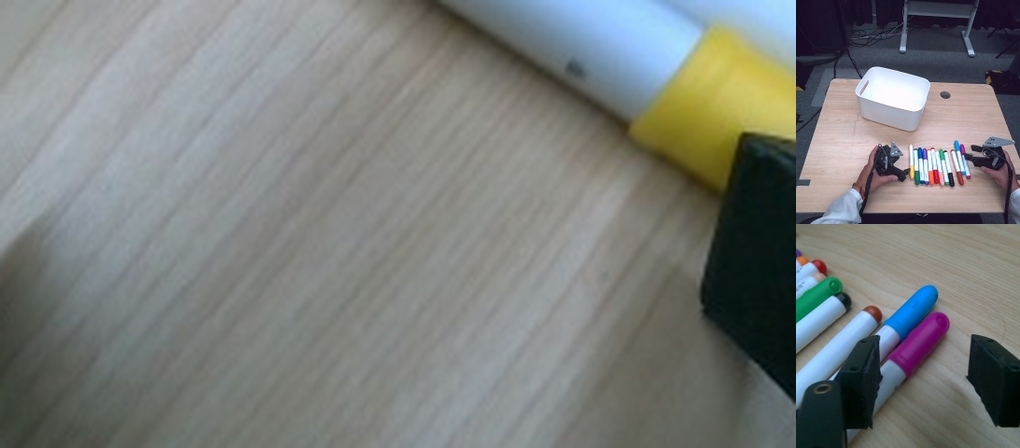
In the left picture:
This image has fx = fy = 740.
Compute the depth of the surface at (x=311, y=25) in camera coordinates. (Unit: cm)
11.0 centimetres
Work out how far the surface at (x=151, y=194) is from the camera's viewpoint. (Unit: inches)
3.8 inches
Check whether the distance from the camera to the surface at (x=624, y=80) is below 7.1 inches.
yes
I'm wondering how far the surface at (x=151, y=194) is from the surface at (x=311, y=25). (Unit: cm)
3.5 centimetres
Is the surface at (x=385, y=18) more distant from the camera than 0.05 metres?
yes
